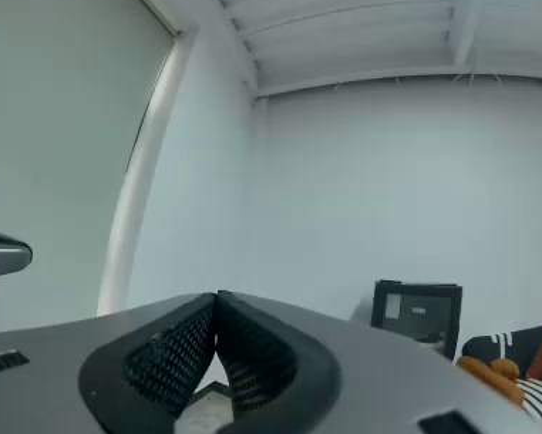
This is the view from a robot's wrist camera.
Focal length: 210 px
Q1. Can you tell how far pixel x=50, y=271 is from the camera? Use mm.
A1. Around 673 millimetres.

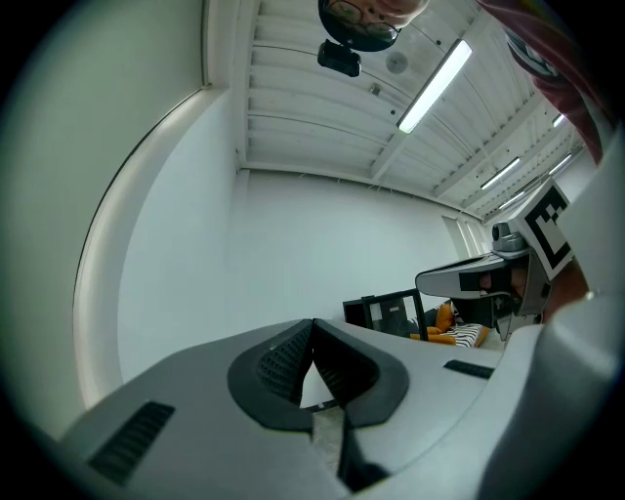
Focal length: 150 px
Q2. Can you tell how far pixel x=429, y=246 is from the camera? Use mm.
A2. Around 2454 millimetres.

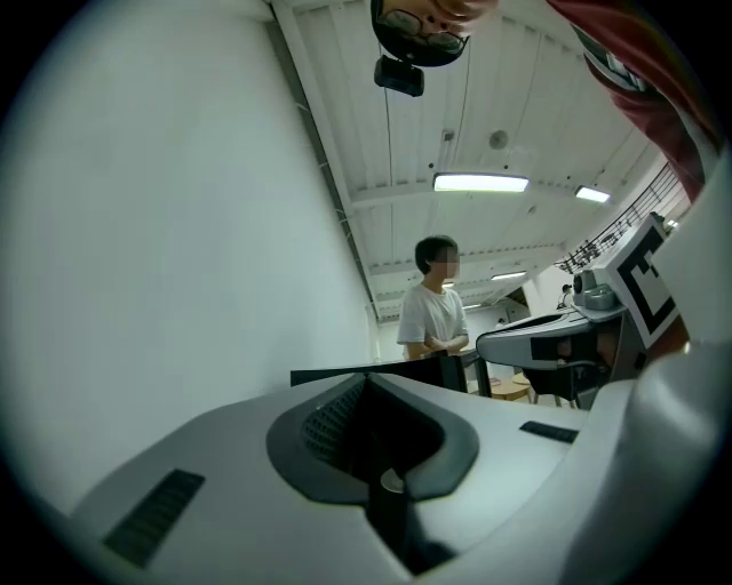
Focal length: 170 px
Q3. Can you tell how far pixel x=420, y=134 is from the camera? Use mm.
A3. Around 1465 millimetres.

